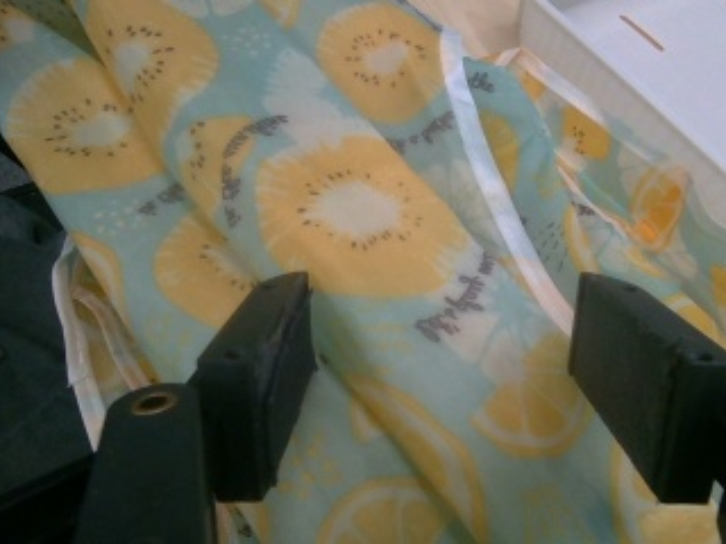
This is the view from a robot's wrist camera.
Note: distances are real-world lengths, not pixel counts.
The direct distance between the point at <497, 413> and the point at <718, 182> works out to 0.162 m.
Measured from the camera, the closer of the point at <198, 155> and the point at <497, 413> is the point at <497, 413>.
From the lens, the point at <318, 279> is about 0.099 m away.
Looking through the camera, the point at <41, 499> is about 0.209 m away.
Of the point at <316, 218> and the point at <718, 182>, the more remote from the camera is the point at <718, 182>.
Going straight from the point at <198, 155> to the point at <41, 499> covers 0.178 m.
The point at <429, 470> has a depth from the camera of 0.091 m.
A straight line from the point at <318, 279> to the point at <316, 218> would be 0.014 m long.
